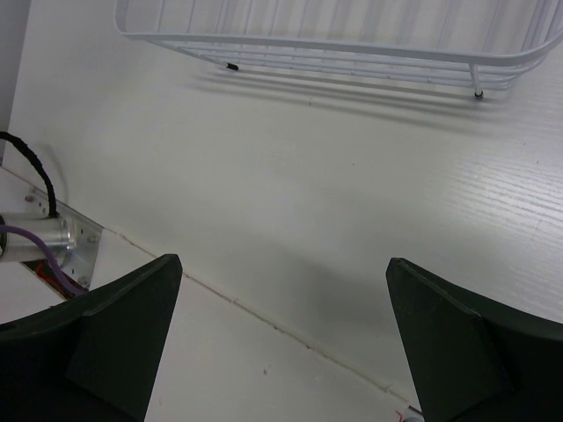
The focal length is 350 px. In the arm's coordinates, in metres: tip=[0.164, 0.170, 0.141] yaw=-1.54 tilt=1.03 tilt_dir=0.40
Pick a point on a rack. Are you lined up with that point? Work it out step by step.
Rack: at (478, 44)
Spot straight below the gripper: (378, 253)
Gap right in the picture ≈ 0.077 m
Gap up in the picture ≈ 0.151 m
Picture right, in the arm's axes = (cos(yaw), sin(yaw)) = (cos(-1.54), sin(-1.54)) = (0.031, -1.000)
Picture up, in the arm's axes = (-sin(yaw), cos(yaw)) = (1.000, 0.031)
Move = gap right × picture right + gap up × picture up = 0.077 × (0.031, -1.000) + 0.151 × (1.000, 0.031) = (0.153, -0.072) m
Target = tip + move = (0.164, 0.170) + (0.153, -0.072) = (0.317, 0.098) m
Length of the move = √(0.153² + (-0.072)²) = 0.169 m
Lined up (within 0.02 m)? 0.169 ≥ 0.02, so no
